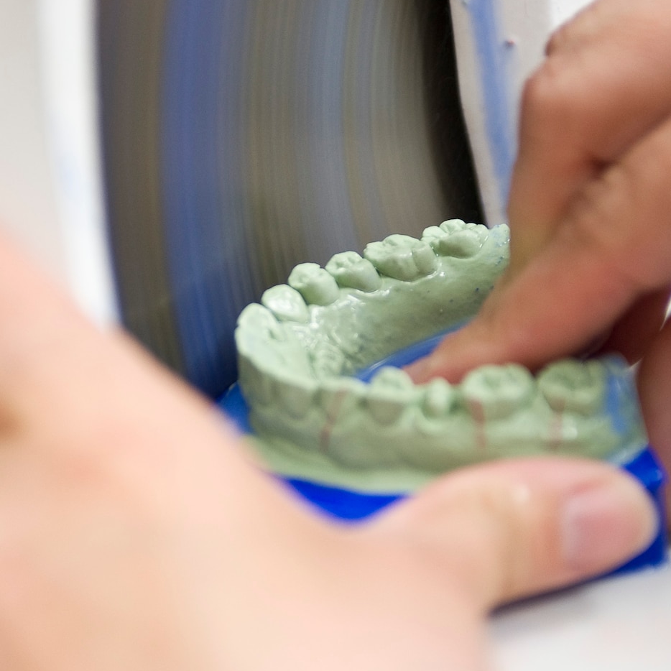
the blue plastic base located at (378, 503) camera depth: 7.7 in
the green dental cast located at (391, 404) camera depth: 7.8 in
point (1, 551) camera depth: 5.8 in
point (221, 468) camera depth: 5.9 in
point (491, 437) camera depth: 7.8 in
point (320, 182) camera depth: 10.0 in
